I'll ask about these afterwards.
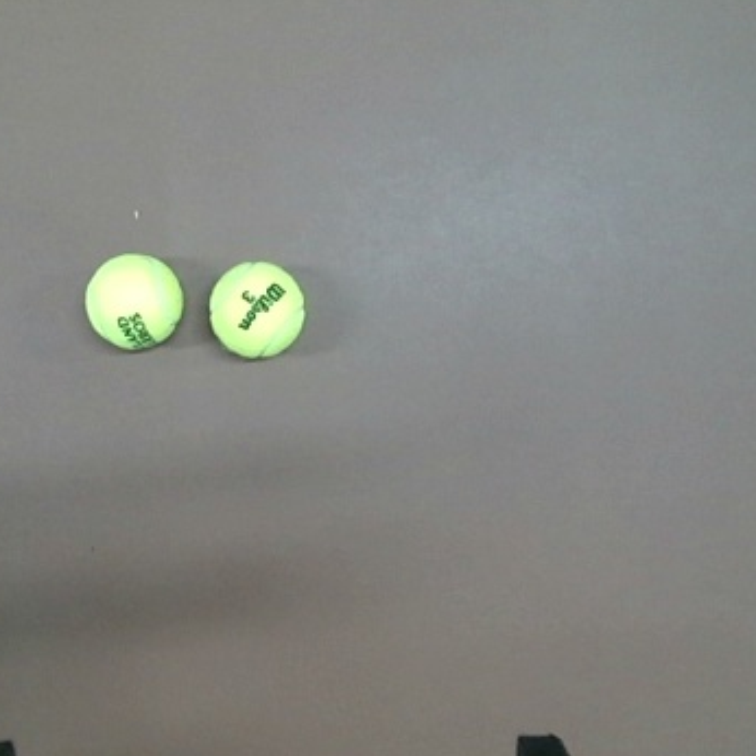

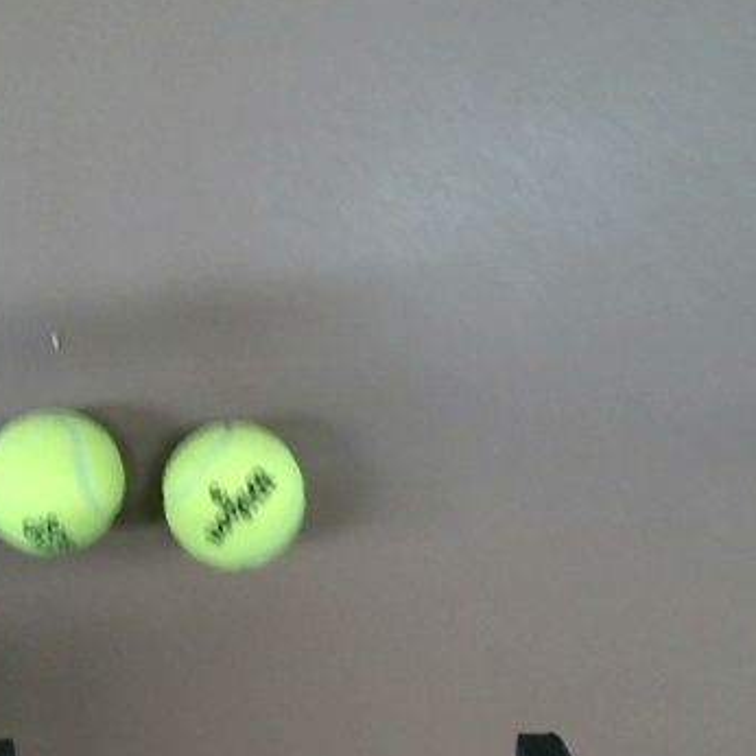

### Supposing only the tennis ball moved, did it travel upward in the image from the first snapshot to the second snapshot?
no

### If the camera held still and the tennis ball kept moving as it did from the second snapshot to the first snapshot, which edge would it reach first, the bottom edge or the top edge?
the top edge

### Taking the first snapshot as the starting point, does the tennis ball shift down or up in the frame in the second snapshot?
down

